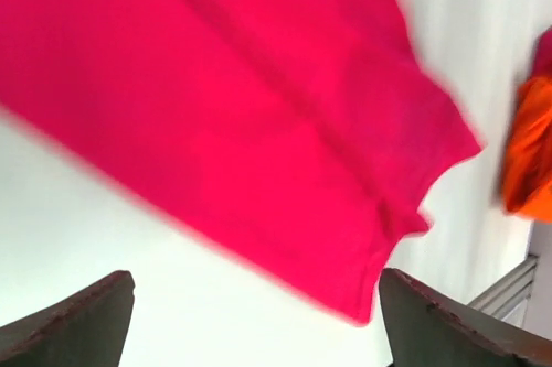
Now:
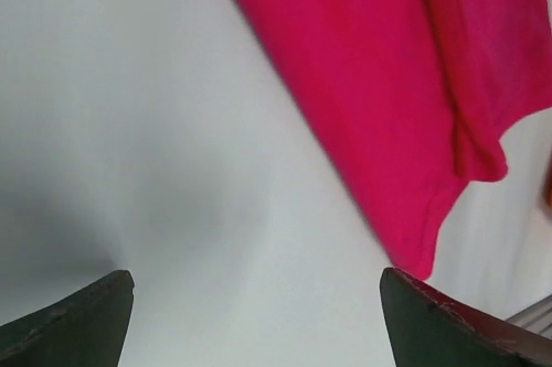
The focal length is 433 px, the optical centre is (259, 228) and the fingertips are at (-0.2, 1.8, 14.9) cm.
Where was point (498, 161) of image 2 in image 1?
[420, 224]
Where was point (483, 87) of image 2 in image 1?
[397, 176]
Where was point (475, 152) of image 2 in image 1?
[400, 219]
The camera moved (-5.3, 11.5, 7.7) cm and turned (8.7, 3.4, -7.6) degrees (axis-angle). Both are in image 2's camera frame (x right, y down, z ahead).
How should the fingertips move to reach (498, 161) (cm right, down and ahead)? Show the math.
In image 1: (420, 224)
Lens distortion: small
Without the rotation = (420, 224) rotated by (-8.7, -3.4, 7.6) degrees = (388, 309)
Parallax in y = 309 - 161 = 148 px
Pixels from centre = 309 - 228 = 81 px
Depth = (focal length · move down - pixels from centre · move ahead) / parallax = (433 · 11.5 - 81 · 7.7) / 148 = (4979.5 - 623.7) / 148 = 4355.8 / 148 = 29.4 cm
Right of the camera = (x - centre x) · depth / focal length = (498 - 259) · 29.4 / 433 = 16.2 cm
Down from the camera = (y - centre y) · depth / focal length = (161 - 228) · 29.4 / 433 = -4.5 cm
Offset = (right, down, depth) - fingertips = (16.2, -4.5, 29.4) - (-0.2, 1.8, 14.9) = (16.4, -6.3, 14.5) cm
Would the fingertips close on that exact spot? no
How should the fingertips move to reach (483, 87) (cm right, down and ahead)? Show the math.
In image 1: (397, 176)
Lens distortion: small
Without the rotation = (397, 176) rotated by (-8.7, -3.4, 7.6) degrees = (370, 259)
Parallax in y = 259 - 87 = 172 px
Pixels from centre = 259 - 228 = 31 px
Depth = (focal length · move down - pixels from centre · move ahead) / parallax = (433 · 11.5 - 31 · 7.7) / 172 = (4979.5 - 238.7) / 172 = 4740.8 / 172 = 27.6 cm
Right of the camera ≈ 14.4 cm
Down from the camera ≈ -9.1 cm
Offset = (right, down, depth) - fingertips = (14.4, -9.1, 27.6) - (-0.2, 1.8, 14.9) = (14.6, -10.9, 12.7) cm
Would the fingertips close on that exact spot? no
